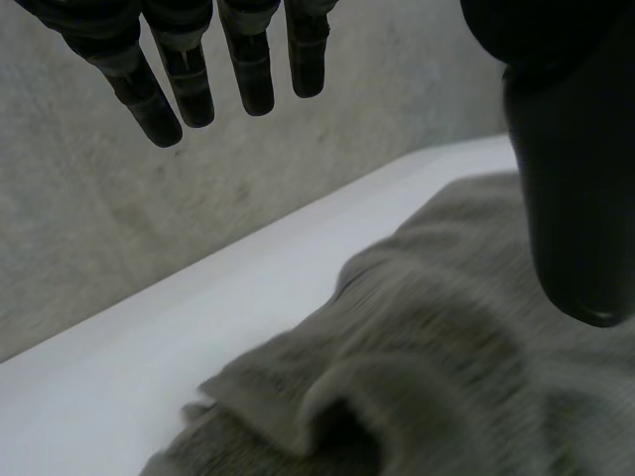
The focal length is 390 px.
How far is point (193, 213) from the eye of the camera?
0.620m

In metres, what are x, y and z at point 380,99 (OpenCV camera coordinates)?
(0.137, -0.313, 0.858)

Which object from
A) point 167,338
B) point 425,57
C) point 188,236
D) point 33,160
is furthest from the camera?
point 425,57

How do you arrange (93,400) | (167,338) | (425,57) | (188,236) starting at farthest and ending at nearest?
(425,57), (188,236), (167,338), (93,400)

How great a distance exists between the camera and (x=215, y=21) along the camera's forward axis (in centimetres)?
62.7

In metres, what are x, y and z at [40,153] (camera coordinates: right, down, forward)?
(-0.359, -0.114, 0.497)

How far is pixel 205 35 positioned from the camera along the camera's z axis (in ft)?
2.031

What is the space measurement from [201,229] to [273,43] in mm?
359

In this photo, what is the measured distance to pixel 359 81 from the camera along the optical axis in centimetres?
82.0

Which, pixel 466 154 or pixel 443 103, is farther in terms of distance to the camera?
pixel 443 103

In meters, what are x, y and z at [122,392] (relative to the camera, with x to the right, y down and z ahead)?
(-0.151, 0.117, 0.298)

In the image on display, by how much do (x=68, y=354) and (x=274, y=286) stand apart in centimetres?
24.0

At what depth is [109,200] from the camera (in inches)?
21.54

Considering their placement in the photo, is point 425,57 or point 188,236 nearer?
point 188,236

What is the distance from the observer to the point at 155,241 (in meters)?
0.586

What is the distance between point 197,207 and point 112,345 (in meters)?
0.278

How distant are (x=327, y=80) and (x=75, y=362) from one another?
2.094ft

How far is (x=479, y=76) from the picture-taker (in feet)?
3.557

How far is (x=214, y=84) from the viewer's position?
2.073 feet

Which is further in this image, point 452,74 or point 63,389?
point 452,74

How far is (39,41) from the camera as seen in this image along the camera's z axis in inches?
19.41

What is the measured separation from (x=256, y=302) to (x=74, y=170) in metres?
0.342

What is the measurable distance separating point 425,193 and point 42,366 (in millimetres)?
510
